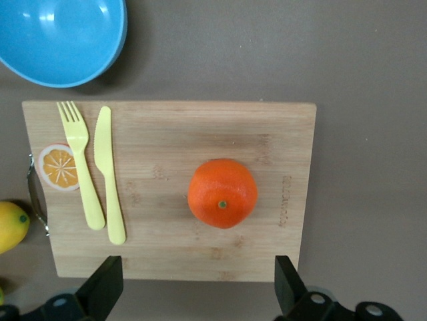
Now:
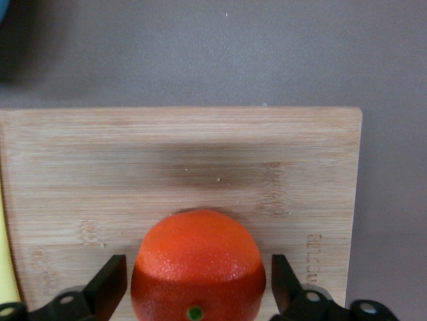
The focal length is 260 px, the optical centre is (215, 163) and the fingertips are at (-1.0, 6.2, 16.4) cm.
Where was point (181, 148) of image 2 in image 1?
[213, 125]
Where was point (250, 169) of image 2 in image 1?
[251, 137]
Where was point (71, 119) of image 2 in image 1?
[151, 107]
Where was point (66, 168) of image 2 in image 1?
[147, 134]
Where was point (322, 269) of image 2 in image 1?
[291, 196]
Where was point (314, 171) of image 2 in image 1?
[288, 139]
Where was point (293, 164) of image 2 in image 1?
[276, 135]
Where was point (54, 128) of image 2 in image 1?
[142, 112]
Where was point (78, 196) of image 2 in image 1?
[153, 151]
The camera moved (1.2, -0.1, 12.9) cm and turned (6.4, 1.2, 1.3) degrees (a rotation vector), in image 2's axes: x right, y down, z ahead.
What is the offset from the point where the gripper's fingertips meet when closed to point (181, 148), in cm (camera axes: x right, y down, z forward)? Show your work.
Match in image 1: (213, 125)
Lens distortion: small
With the camera's turn undone = (213, 125) rotated by (-6.4, -1.2, -1.3) degrees = (207, 154)
Disparity in x = 207 − 181 = 26 px
Pixels from centre = 207 − 215 = -8 px
Depth = (focal length × move right − pixels from centre × move ahead) / disparity = (260 × 1.2 − (-8) × 12.9) / 26 = (312 − (-103.2)) / 26 = 415.2 / 26 = 16.0 cm
Right of the camera = (x − centre x) × depth / focal length = (181 − 215) × 16.0 / 260 = -2.1 cm
Down from the camera = (y − centre y) × depth / focal length = (148 − 163) × 16.0 / 260 = -0.9 cm
From the fingertips = (right, down, depth) − fingertips = (-2.1, -0.9, 16.0) − (-1.0, 6.2, 16.4) = (-1.1, -7.1, -0.4) cm
Between the fingers? no
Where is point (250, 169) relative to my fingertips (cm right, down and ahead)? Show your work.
Match in image 1: (251, 137)
Lens distortion: small
With the camera's turn undone = (251, 137) rotated by (-6.4, -1.2, -1.3) degrees = (245, 165)
Disparity in x = 245 − 250 = -5 px, too small to triangulate
Estimated depth ≈ 16.6 cm
Right of the camera = (x − centre x) × depth / focal length = (250 − 215) × 16.6 / 260 = 2.2 cm
Down from the camera = (y − centre y) × depth / focal length = (169 − 163) × 16.6 / 260 = 0.4 cm
From the fingertips = (right, down, depth) − fingertips = (2.2, 0.4, 16.6) − (-1.0, 6.2, 16.4) = (3.2, -5.8, 0.2) cm
Between the fingers? no
